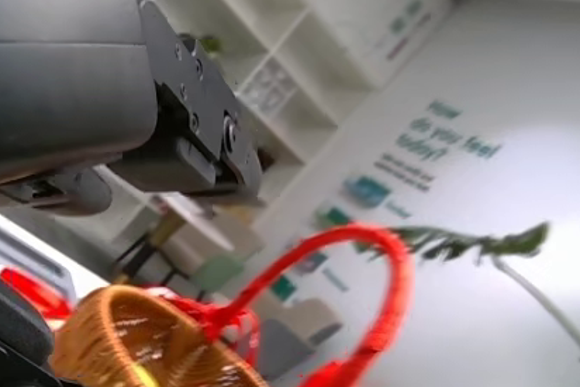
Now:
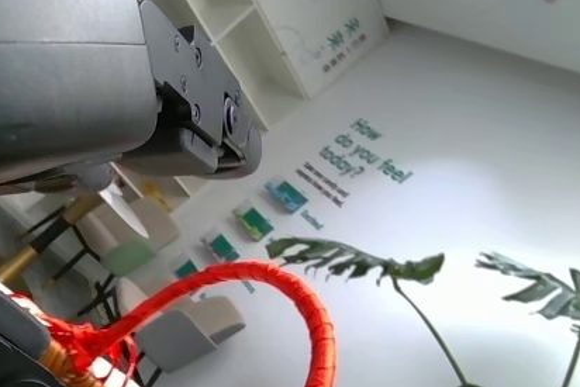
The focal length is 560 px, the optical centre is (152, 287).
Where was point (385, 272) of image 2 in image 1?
[483, 250]
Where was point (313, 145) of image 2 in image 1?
[388, 135]
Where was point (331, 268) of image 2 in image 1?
[423, 254]
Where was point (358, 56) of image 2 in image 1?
[423, 39]
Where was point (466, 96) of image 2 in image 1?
[549, 56]
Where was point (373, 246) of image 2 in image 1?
[466, 226]
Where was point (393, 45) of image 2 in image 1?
[459, 21]
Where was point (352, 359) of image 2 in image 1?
[462, 345]
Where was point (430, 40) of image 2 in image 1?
[499, 6]
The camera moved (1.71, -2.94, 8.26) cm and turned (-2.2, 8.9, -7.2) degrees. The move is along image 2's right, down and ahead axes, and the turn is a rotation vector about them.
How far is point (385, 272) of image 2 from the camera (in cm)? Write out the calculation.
In image 1: (483, 250)
Lens distortion: small
With the camera's turn undone = (483, 250) rotated by (2.2, -8.9, 7.2) degrees = (378, 266)
Shift in x = 378 − 385 = -7 px, too small to triangulate
Estimated depth ≈ 204.4 cm
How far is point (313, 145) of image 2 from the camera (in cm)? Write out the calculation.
In image 1: (388, 135)
Lens distortion: small
With the camera's turn undone = (388, 135) rotated by (2.2, -8.9, 7.2) degrees = (310, 145)
Shift in x = 310 − 313 = -3 px, too small to triangulate
Estimated depth ≈ 367.2 cm
